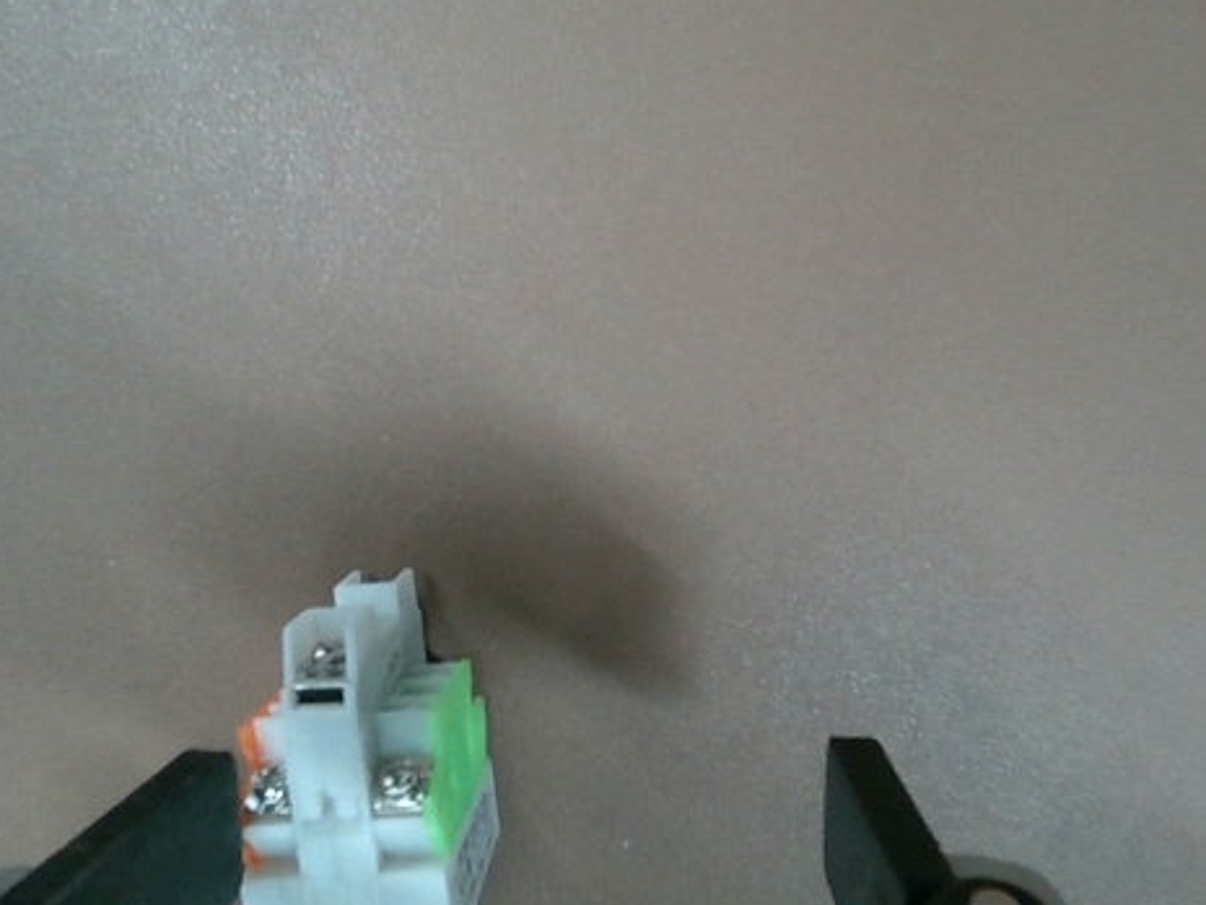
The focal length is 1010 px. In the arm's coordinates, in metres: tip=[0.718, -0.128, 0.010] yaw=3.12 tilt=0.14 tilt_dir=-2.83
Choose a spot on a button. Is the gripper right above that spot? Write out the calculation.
Button: pixel (369, 794)
Spot straight below the gripper: (525, 758)
Gap right in the image ≈ -0.023 m
Gap up in the image ≈ 0.011 m (as if seen from straight overhead; perspective puts the point's pixel below the landing spot)
Image right, in the arm's axes = (cos(yaw), sin(yaw)) = (cos(3.12), sin(3.12)) = (-1.000, 0.022)
Image up, in the arm's axes = (-sin(yaw), cos(yaw)) = (-0.022, -1.000)
Move = gap right · image right + gap up · image up = -0.023 · (-1.000, 0.022) + 0.011 · (-0.022, -1.000) = (0.023, -0.012) m
Goal = tip + move = (0.718, -0.128) + (0.023, -0.012) = (0.741, -0.140) m
Distance to move = √(0.023² + (-0.012)²) = 0.026 m
Lined up (within 0.02 m)? 0.026 ≥ 0.02, so no
